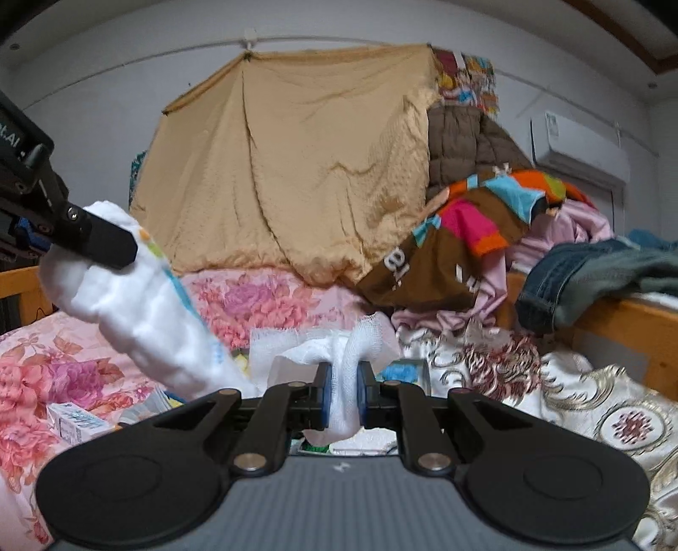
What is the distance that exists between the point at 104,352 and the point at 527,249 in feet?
2.762

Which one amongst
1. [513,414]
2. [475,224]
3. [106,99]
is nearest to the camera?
[513,414]

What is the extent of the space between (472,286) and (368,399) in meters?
0.554

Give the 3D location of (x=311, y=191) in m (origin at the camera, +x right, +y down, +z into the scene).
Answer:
(-0.112, -0.365, 1.080)

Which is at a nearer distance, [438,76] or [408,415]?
[408,415]

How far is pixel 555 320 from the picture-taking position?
1.160ft

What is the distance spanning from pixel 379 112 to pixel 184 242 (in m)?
0.898

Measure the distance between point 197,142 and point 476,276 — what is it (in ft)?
3.915

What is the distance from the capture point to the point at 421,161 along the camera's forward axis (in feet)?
2.712

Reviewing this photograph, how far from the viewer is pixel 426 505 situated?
0.043 m

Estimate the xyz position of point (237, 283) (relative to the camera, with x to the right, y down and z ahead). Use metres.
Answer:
(-0.289, -0.028, 0.825)

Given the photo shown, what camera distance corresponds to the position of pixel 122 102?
109.6cm

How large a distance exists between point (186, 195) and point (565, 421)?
4.039ft

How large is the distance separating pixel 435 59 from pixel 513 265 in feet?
4.156

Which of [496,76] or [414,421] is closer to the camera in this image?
[414,421]

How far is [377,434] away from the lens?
0.299 meters

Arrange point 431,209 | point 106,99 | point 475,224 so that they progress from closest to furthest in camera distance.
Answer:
point 475,224 < point 431,209 < point 106,99

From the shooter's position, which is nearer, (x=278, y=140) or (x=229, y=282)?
(x=229, y=282)

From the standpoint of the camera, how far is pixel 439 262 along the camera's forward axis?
0.608m

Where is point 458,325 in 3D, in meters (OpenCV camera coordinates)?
(0.217, 0.059, 0.564)

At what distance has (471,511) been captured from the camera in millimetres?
40

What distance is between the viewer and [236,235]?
3.031ft

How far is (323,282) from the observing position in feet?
2.720
